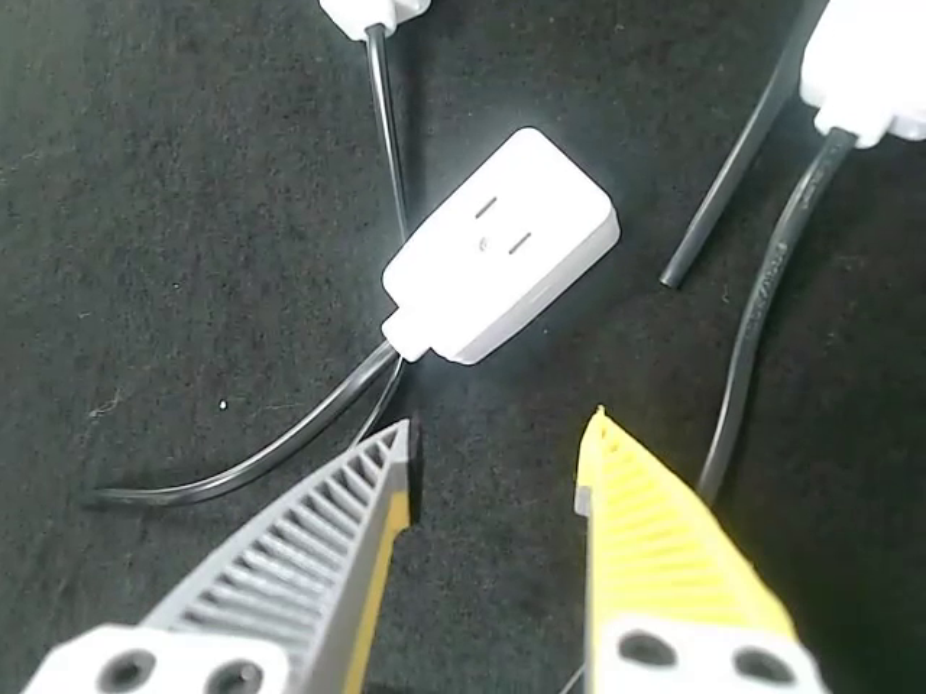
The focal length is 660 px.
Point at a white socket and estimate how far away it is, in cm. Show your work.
Location: (501, 245)
Edge pixels: (400, 353), (582, 171)
Size in pixels = sqrt((582 - 400)^2 + (353 - 171)^2) = 257 px
Physical size: about 5.6 cm
Depth = focal length * physical size / size in pixels = 660 * 5.6 / 257 = 14.4 cm
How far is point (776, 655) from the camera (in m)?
0.07
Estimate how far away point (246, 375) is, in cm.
18.5
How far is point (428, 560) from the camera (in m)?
0.15
